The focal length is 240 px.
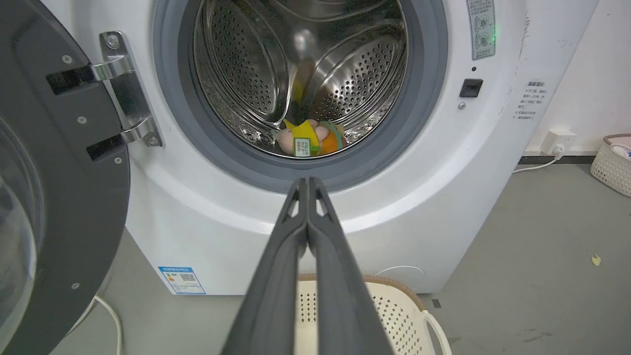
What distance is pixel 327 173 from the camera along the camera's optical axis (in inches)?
15.08

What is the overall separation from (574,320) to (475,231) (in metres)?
0.396

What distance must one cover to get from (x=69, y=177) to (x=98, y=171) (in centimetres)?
2.6

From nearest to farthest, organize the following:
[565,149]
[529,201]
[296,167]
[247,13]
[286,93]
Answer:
[296,167]
[247,13]
[286,93]
[529,201]
[565,149]

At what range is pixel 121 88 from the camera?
0.282 meters

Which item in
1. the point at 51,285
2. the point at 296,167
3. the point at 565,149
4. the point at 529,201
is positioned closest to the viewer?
the point at 51,285

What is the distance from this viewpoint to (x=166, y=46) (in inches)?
10.22

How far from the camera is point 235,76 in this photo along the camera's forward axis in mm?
645

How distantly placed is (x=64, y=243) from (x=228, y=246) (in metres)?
0.226

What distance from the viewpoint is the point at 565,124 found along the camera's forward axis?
0.881 metres

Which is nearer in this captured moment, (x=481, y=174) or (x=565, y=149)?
(x=481, y=174)

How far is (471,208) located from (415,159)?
0.132 meters

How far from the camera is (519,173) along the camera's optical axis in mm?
922

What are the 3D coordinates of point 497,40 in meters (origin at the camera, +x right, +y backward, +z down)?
(0.204, -0.254, -0.146)

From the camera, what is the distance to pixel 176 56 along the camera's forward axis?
0.266 meters

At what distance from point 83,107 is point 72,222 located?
124mm

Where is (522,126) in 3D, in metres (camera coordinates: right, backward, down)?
(0.265, -0.293, -0.058)

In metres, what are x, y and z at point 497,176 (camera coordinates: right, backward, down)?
(0.266, -0.338, 0.006)

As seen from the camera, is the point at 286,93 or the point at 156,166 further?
the point at 286,93

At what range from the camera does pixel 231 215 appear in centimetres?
40.4

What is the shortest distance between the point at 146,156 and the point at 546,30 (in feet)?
1.653

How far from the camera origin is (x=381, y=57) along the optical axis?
0.620m

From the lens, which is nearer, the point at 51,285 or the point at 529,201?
the point at 51,285
